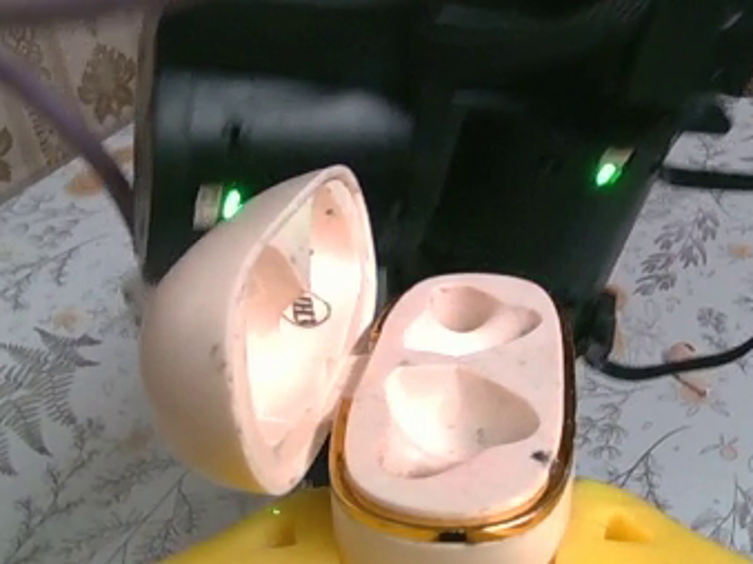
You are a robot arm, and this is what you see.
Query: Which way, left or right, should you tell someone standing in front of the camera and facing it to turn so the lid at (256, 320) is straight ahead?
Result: right
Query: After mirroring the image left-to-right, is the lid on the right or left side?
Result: right
